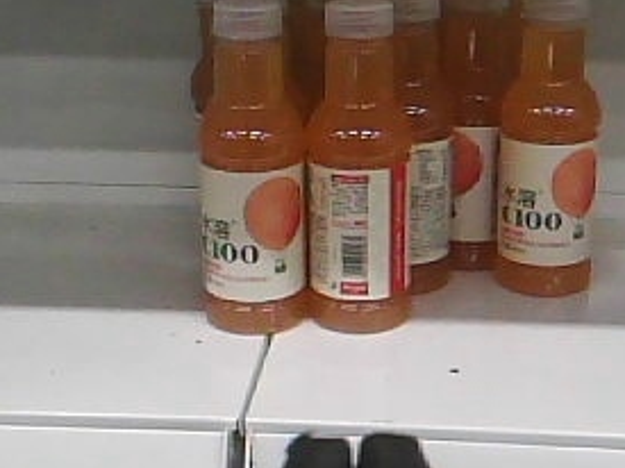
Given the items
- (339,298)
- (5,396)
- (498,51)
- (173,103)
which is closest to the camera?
(5,396)

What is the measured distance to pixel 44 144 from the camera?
90.8 centimetres

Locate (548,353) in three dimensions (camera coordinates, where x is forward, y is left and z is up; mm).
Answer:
(658, -139, -71)

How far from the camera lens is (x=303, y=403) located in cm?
60.7

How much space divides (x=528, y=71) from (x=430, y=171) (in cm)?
8.9

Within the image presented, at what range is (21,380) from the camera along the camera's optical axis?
635 mm

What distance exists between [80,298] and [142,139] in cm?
19.7

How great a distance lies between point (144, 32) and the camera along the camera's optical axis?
2.865ft

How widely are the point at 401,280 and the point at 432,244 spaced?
0.06 m

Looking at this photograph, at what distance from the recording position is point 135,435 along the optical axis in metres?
0.59

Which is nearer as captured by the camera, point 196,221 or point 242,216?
point 242,216

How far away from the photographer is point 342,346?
26.32 inches

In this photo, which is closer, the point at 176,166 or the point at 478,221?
the point at 478,221

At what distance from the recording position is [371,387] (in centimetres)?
62.1

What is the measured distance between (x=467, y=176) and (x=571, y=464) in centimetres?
24.1

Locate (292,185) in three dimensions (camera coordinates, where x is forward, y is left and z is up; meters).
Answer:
(0.659, 0.012, 0.028)

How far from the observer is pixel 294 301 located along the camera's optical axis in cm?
68.7

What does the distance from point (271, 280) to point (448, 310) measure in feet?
0.39

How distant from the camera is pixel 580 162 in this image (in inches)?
27.62

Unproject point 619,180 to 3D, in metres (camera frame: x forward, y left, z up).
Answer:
(0.871, -0.239, 0.041)

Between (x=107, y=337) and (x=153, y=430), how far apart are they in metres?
0.11

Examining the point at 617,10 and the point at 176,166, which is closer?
the point at 617,10

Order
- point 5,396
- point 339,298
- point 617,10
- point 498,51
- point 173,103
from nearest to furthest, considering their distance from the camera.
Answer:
point 5,396 → point 339,298 → point 498,51 → point 617,10 → point 173,103
